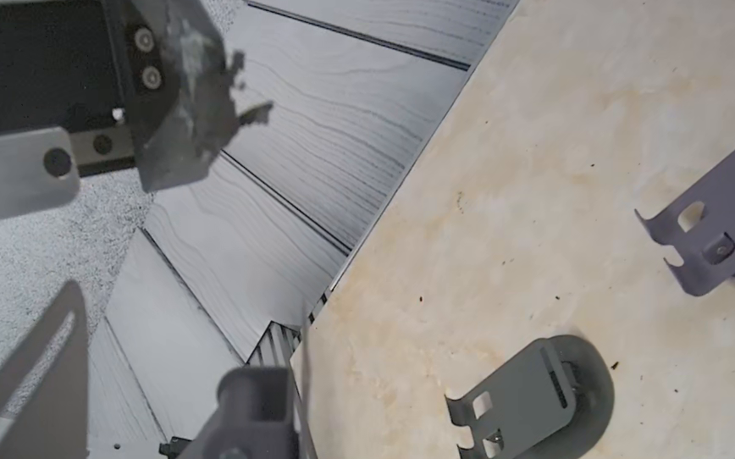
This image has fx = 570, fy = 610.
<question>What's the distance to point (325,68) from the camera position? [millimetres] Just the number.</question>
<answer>636</answer>
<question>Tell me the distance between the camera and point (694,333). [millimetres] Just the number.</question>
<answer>312</answer>
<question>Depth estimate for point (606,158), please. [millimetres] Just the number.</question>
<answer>416</answer>
